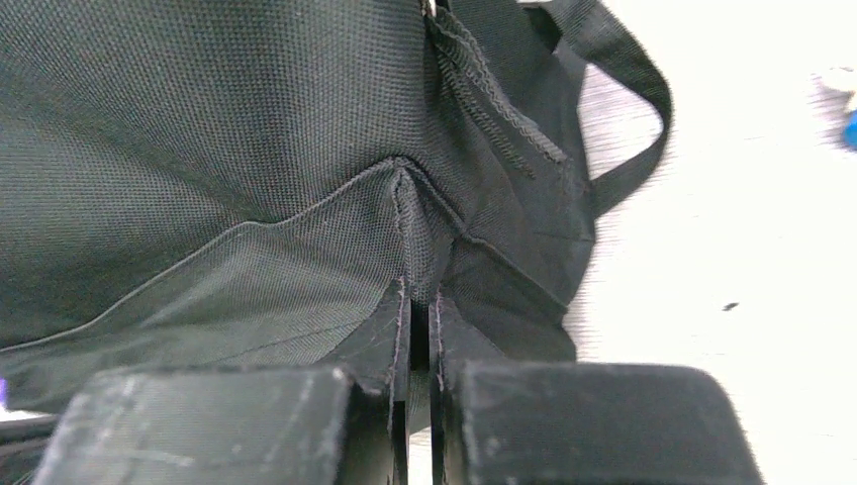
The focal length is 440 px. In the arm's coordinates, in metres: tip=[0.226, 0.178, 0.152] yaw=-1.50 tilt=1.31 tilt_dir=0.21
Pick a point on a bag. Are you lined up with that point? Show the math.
Bag: at (290, 166)
Going straight down, the gripper lands at: (422, 293)
Gap right in the image ≈ -0.012 m
Gap up in the image ≈ 0.025 m
Image right, in the arm's axes = (cos(yaw), sin(yaw)) = (cos(-1.50), sin(-1.50)) = (0.071, -0.997)
Image up, in the arm's axes = (-sin(yaw), cos(yaw)) = (0.997, 0.071)
Move = gap right * image right + gap up * image up = -0.012 * (0.071, -0.997) + 0.025 * (0.997, 0.071) = (0.024, 0.014) m
Goal = tip + move = (0.226, 0.178) + (0.024, 0.014) = (0.250, 0.192) m
Distance to move = sqrt(0.024^2 + 0.014^2) = 0.028 m
Lined up (within 0.02 m)? 0.028 >= 0.02, so no
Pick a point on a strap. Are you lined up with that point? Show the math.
Strap: at (602, 42)
Going straight down, the gripper lands at: (422, 293)
Gap right in the image ≈ 0.069 m
Gap up in the image ≈ 0.159 m
Image right, in the arm's axes = (cos(yaw), sin(yaw)) = (cos(-1.50), sin(-1.50)) = (0.071, -0.997)
Image up, in the arm's axes = (-sin(yaw), cos(yaw)) = (0.997, 0.071)
Move = gap right * image right + gap up * image up = 0.069 * (0.071, -0.997) + 0.159 * (0.997, 0.071) = (0.163, -0.058) m
Goal = tip + move = (0.226, 0.178) + (0.163, -0.058) = (0.389, 0.120) m
Distance to move = sqrt(0.163^2 + (-0.058)^2) = 0.173 m
Lined up (within 0.02 m)? 0.173 >= 0.02, so no
